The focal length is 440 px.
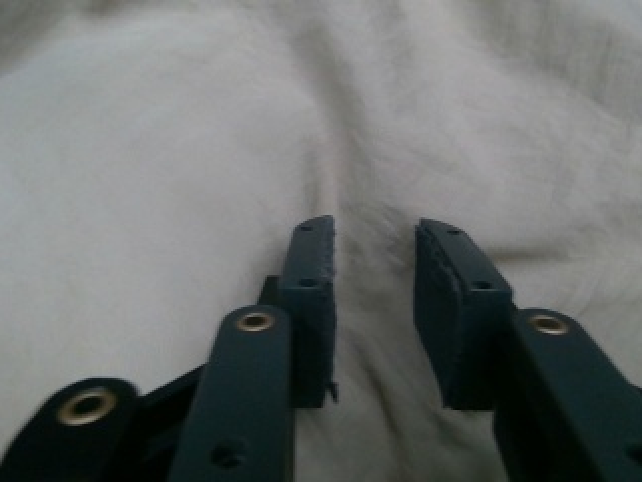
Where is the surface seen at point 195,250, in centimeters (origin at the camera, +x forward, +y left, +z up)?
(10.2, 2.9, -0.2)

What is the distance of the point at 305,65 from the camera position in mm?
139

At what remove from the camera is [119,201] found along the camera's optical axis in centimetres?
11.0

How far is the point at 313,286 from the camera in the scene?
7.6 centimetres

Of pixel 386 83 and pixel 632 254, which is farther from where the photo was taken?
pixel 386 83

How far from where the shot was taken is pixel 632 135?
0.122 metres

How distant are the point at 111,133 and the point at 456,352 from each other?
0.348 feet

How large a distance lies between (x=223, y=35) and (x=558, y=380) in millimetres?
140

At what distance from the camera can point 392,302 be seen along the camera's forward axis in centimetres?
9.6

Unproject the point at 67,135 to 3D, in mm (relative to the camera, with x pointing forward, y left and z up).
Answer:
(122, 69, 29)

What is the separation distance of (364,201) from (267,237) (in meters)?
0.025

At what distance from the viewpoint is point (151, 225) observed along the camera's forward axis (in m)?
0.105

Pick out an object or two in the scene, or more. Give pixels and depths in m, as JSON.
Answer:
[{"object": "trousers", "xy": [217, 151], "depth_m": 0.119}]

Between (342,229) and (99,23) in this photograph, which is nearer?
(342,229)

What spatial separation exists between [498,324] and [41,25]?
0.173 meters

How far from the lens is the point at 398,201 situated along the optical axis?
0.104 metres

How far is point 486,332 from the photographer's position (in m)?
0.073

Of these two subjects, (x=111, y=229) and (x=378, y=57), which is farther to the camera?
(x=378, y=57)
